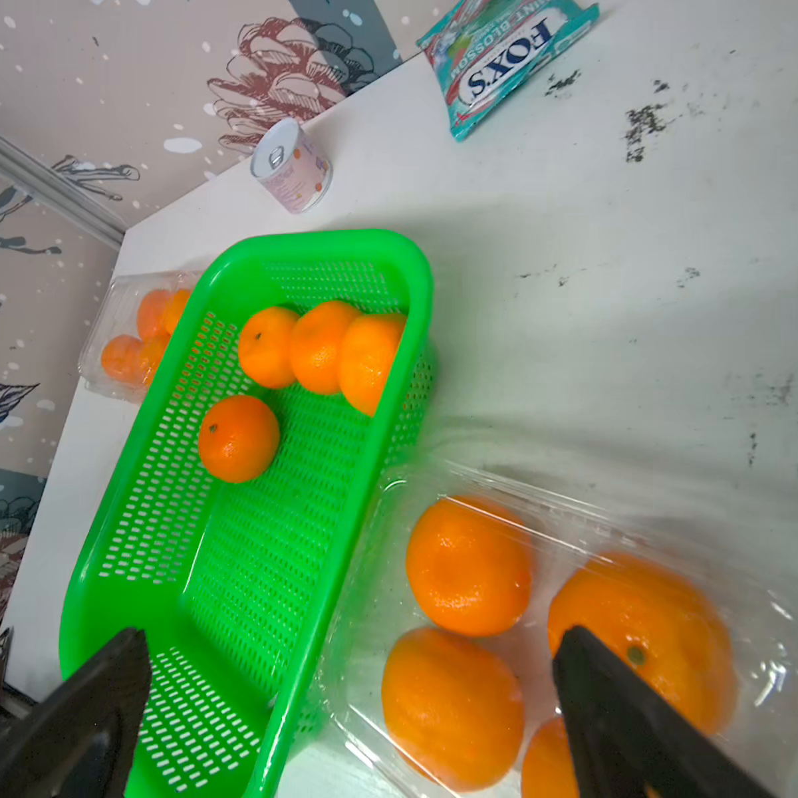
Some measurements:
(1) To tow the green tray located at (211, 563) closer to the centre of the photo, which side of it should the rope be tied to, left or right?
(A) right
(B) left
Solution: (A)
(2) For someone looking through this camera's viewfinder, is the green tray located at (211, 563) on their right or left?
(A) right
(B) left
Solution: (B)
